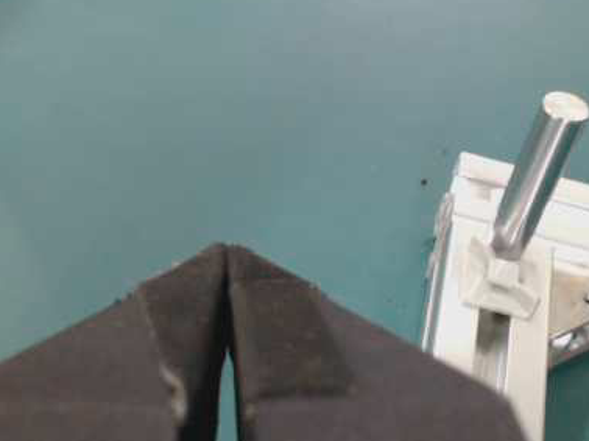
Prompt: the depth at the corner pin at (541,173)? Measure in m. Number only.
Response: 0.24

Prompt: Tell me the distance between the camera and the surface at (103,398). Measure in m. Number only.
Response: 0.08

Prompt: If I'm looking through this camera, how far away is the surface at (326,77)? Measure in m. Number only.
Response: 0.37

